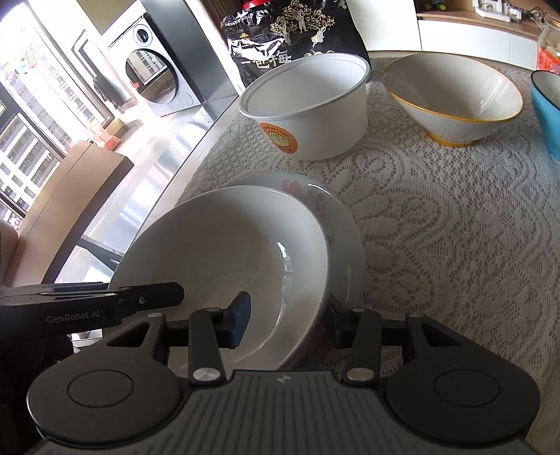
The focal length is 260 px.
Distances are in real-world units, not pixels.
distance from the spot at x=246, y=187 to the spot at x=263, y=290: 7 cm
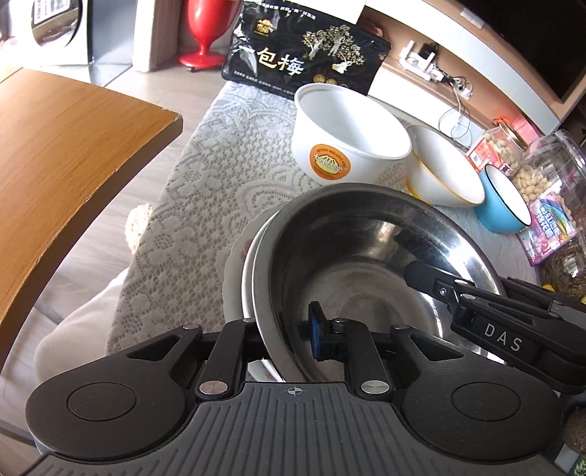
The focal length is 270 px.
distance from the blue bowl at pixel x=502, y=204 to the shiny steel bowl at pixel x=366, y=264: 33 cm
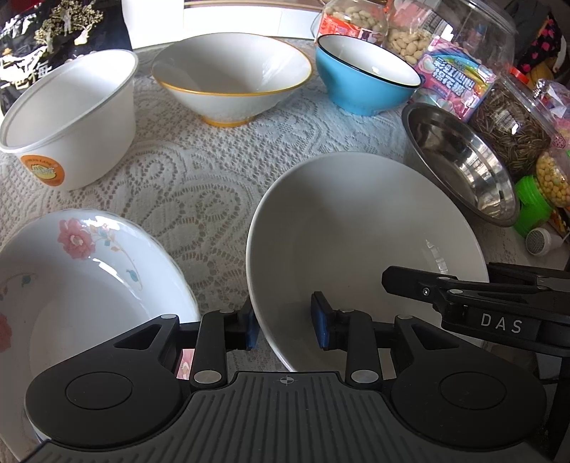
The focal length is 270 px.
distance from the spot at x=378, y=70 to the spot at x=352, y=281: 31 cm
